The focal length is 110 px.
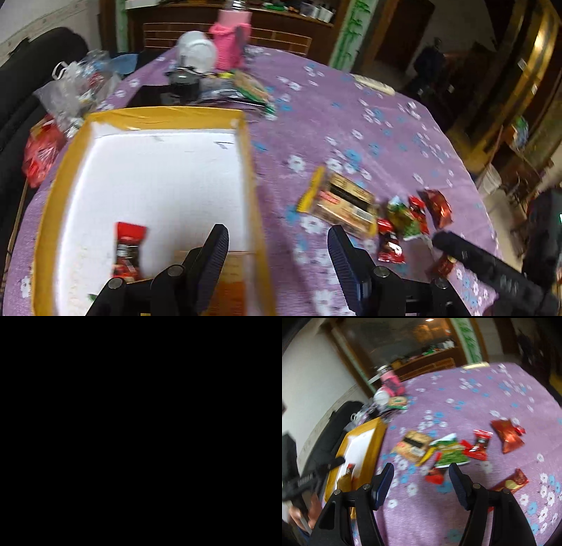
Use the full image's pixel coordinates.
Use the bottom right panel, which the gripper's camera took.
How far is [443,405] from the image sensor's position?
32.0cm

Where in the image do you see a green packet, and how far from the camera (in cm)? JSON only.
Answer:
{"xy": [450, 453], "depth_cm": 16.7}

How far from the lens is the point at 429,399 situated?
37.6cm

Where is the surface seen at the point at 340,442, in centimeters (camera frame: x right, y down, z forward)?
(-95.5, 6.9, 101.5)

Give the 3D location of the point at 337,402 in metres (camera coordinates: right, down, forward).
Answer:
(-1.271, -0.511, 1.214)

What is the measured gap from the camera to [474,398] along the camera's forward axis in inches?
11.04

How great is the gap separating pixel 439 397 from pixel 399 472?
0.909ft

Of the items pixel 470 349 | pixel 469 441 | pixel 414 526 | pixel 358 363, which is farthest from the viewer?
pixel 358 363

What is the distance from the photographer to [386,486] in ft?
0.277

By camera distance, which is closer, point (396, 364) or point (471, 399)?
point (471, 399)

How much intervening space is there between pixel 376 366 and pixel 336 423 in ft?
3.233

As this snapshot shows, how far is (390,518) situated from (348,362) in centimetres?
190.9

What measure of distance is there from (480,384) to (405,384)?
43.7 centimetres

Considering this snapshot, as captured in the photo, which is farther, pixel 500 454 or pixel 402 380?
pixel 402 380

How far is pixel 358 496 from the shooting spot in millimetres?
58

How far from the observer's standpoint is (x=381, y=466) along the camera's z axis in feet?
0.815

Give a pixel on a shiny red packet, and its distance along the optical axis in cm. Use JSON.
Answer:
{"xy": [507, 435], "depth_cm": 14.6}

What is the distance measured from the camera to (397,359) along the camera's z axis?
115.6 cm

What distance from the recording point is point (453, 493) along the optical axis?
0.507ft

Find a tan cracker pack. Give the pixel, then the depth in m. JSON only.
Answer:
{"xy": [413, 447], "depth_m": 0.232}
